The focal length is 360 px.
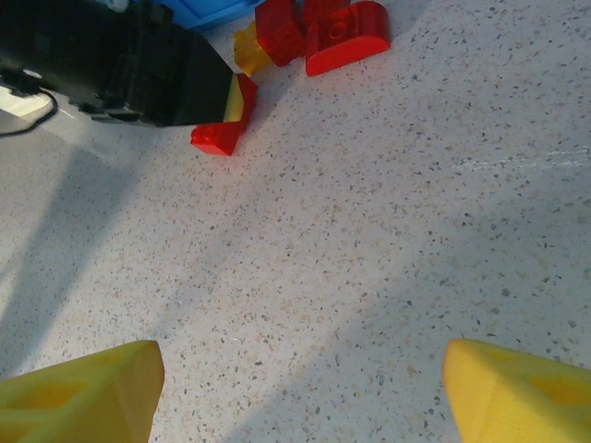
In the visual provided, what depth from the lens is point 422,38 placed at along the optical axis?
9.44 inches

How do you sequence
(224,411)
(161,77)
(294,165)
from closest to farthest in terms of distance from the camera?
(161,77) < (224,411) < (294,165)

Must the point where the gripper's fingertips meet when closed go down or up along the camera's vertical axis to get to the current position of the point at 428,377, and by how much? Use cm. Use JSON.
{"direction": "down", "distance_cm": 4.2}

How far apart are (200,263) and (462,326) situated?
188mm

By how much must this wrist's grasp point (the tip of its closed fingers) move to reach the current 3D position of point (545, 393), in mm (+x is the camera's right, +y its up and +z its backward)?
(46, 2, 24)

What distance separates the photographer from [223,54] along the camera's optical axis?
0.34m

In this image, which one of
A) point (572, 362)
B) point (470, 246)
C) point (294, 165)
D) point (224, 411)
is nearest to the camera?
point (572, 362)

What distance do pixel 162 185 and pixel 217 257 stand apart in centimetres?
10.7

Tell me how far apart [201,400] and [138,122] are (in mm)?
186

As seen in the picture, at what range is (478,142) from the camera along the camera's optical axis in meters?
0.20

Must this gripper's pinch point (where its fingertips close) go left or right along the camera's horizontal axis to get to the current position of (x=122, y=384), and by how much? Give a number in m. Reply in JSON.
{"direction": "left", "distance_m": 0.037}

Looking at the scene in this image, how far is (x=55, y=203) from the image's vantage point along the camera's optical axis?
427 mm

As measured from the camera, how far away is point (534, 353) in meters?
0.16

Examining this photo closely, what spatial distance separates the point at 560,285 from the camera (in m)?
0.16

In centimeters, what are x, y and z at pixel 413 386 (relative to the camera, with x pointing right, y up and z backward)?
(5.9, -8.2, -18.3)

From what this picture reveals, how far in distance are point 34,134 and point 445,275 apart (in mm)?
587

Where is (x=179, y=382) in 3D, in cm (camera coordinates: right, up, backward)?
(-8.4, -11.3, -25.8)

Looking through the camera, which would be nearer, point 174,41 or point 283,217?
point 174,41

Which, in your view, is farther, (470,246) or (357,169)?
(357,169)

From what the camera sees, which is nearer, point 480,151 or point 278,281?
point 480,151

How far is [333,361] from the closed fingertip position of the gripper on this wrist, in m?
0.12

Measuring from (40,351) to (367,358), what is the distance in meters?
0.34

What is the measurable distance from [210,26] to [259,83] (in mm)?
104

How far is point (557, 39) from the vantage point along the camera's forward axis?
0.20 metres

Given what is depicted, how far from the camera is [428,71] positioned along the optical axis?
0.756 feet

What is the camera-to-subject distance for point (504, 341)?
169mm

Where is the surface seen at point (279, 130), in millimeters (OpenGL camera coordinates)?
(-14, 73, -280)
